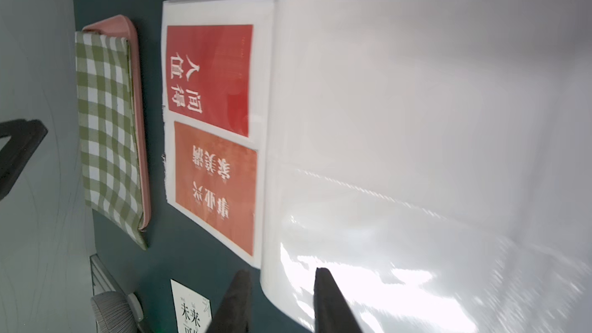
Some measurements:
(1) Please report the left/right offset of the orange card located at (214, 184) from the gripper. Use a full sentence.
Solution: Relative to the jaws, the side-to-side position of the orange card located at (214, 184) is 6.4 centimeters to the left.
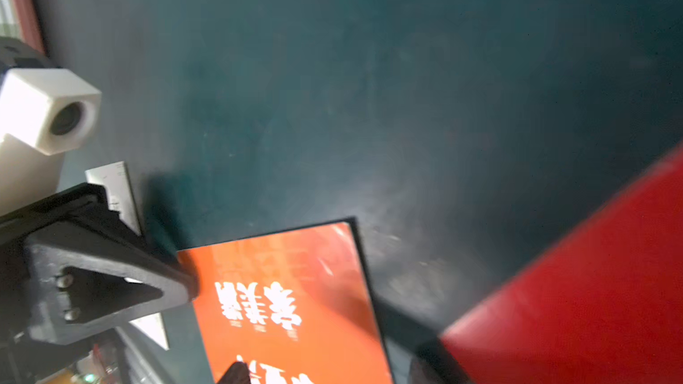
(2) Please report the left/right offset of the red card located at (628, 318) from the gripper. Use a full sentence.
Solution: Relative to the jaws, the side-to-side position of the red card located at (628, 318) is 6.4 centimeters to the right.
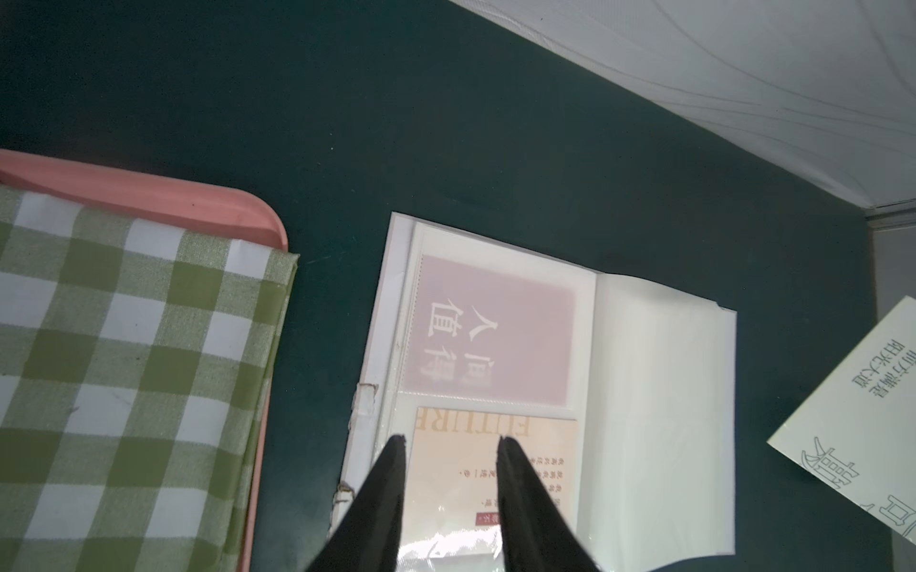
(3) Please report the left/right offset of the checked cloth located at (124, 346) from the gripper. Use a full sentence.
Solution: Relative to the jaws, the side-to-side position of the checked cloth located at (124, 346) is 17.7 centimeters to the left.
